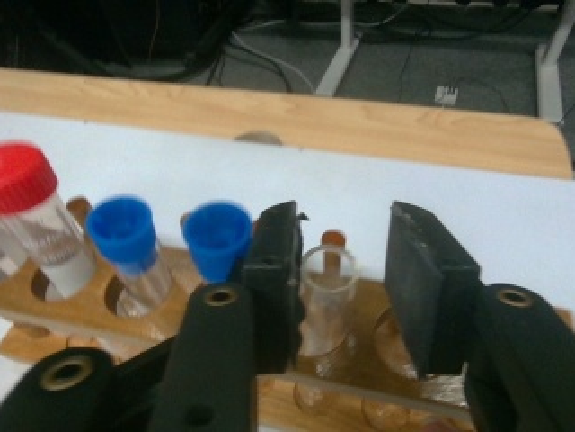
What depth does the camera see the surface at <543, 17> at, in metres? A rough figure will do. 1.60 metres.
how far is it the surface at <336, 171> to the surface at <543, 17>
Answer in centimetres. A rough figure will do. 188 centimetres.
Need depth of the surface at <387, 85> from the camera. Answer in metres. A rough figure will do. 1.41 metres.
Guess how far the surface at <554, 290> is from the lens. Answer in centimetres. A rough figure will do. 20 centimetres.
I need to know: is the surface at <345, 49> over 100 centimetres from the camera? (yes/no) Yes.
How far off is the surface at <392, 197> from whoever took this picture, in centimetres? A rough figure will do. 26 centimetres.
